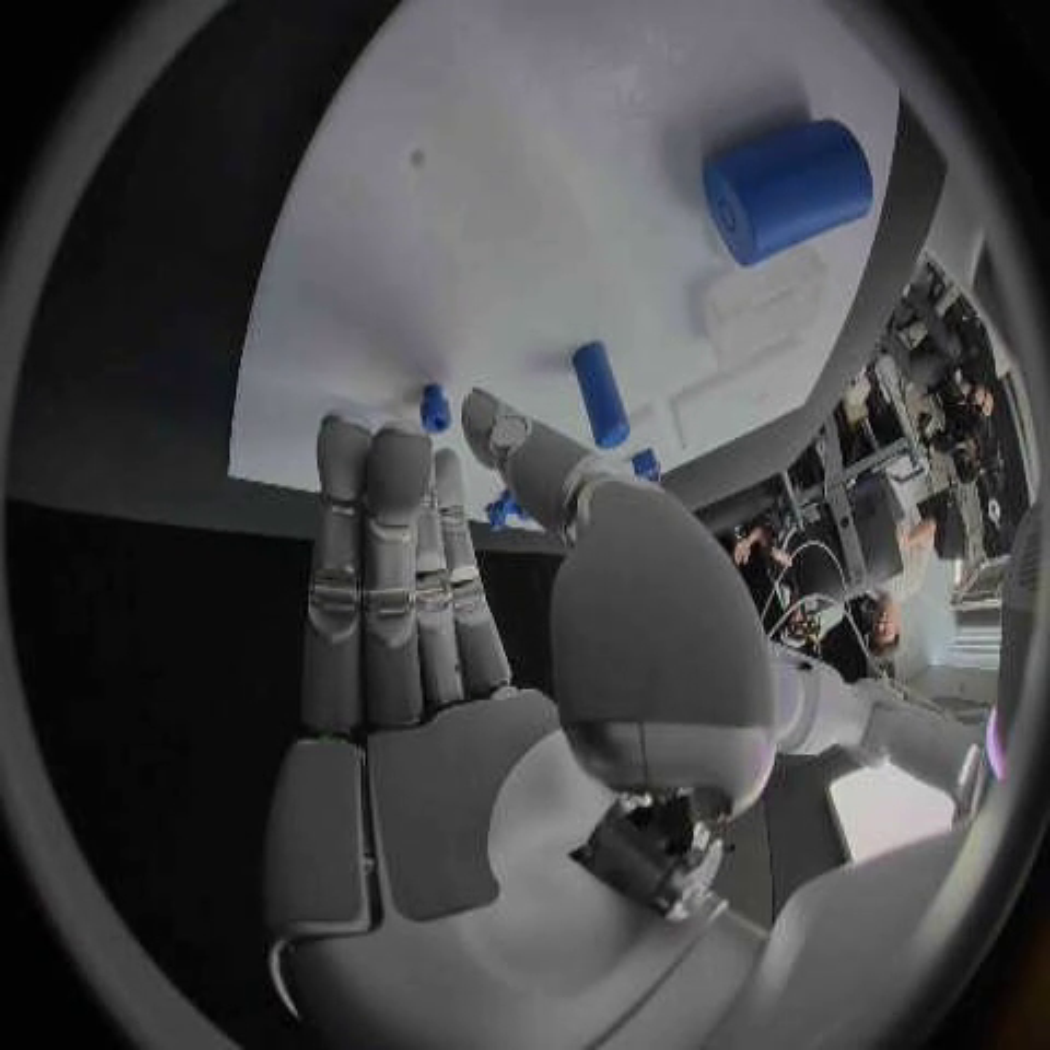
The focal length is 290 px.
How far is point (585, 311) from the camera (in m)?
0.115
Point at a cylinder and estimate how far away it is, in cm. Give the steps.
Position in the image: (611, 427)
Endpoints: (587, 344), (615, 445)
Size in pixels = √((615 − 587)² + (445 − 344)²) = 105 px
Physical size ≈ 4.0 cm
Depth = focal length × physical size ÷ size in pixels = 290 × 4.0 ÷ 105 = 11.0 cm
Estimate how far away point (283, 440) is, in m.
0.132
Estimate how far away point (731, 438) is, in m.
0.283
